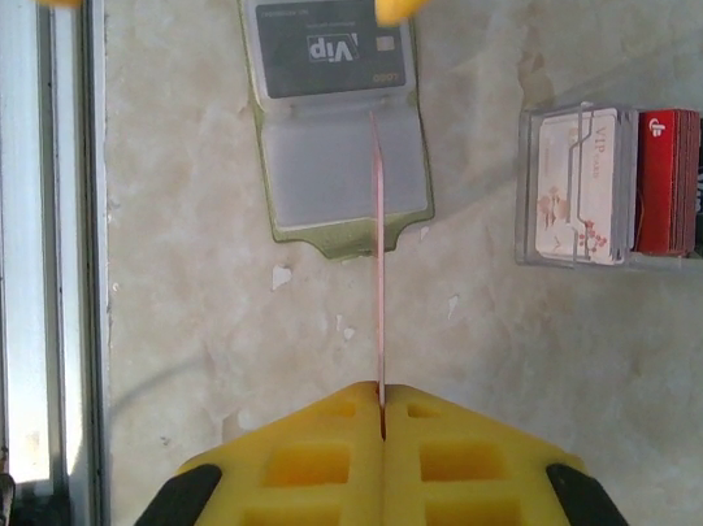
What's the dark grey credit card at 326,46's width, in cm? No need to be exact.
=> Maybe 5 centimeters.
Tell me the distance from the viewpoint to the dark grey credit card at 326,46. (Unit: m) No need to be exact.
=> I'd say 0.30 meters.
